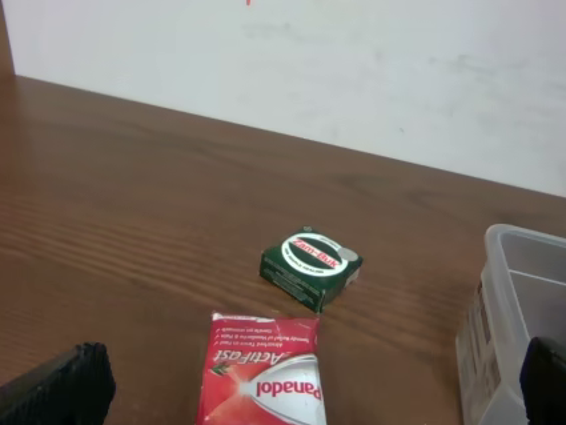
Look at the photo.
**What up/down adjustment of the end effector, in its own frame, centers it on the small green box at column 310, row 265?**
down 0.120 meters

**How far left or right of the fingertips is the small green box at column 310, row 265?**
right 0.003 meters

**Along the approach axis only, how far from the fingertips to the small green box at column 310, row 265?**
~0.219 meters

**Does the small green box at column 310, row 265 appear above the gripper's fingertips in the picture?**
yes

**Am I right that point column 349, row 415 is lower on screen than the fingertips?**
yes

